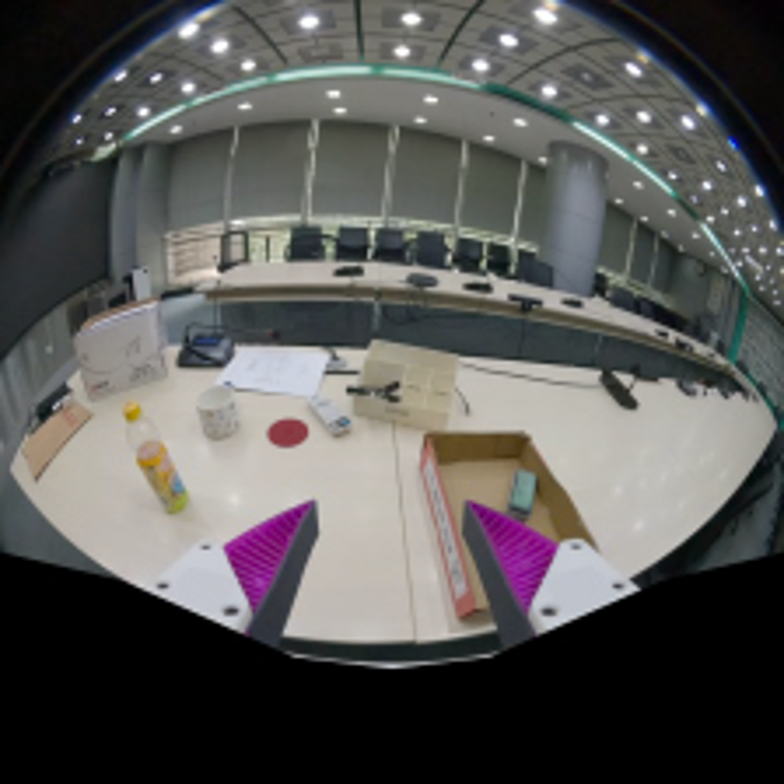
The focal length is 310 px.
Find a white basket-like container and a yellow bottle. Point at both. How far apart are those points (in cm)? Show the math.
White basket-like container: pixel (411, 379), depth ≈ 73.0 cm
Yellow bottle: pixel (159, 467), depth ≈ 34.9 cm
Difference in the image plane ≈ 42.3 cm
Depth difference = 73.0 - 34.9 = 38.1 cm
Straight-line distance = sqrt(difference in the image plane^2 + depth difference^2) = sqrt(42.3^2 + 38.1^2) = 56.9 cm
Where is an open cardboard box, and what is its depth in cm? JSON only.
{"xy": [495, 484], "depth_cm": 54.6}
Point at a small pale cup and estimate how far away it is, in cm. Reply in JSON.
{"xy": [218, 411], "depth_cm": 54.4}
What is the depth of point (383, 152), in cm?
406.1
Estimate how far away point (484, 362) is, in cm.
100.0
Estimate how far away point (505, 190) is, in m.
4.827
